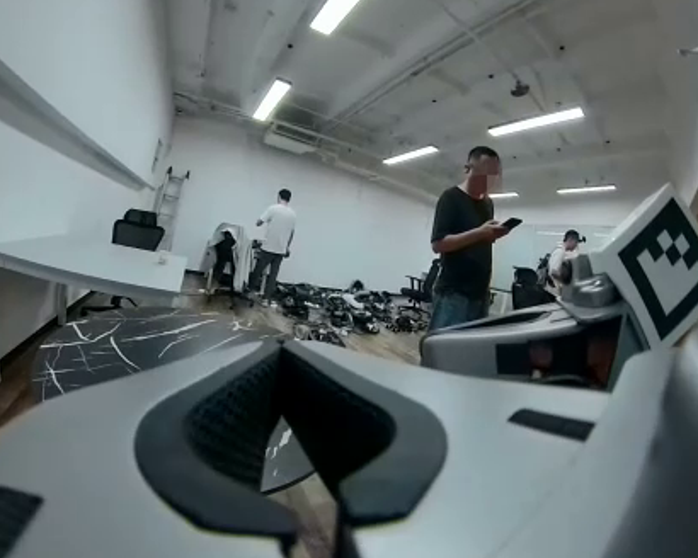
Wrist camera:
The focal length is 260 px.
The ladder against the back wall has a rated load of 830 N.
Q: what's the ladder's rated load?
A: The ladder is rated for 830 N.
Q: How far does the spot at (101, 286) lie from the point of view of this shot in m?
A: 0.76 m.
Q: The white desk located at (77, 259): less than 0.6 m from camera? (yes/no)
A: No.
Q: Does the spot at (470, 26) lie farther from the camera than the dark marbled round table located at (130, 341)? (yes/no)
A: Yes.
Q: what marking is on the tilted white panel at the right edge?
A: Black square outline with a checkered pattern inside
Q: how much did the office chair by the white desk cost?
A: Can't tell from the photo
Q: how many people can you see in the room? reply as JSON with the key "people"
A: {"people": 3}
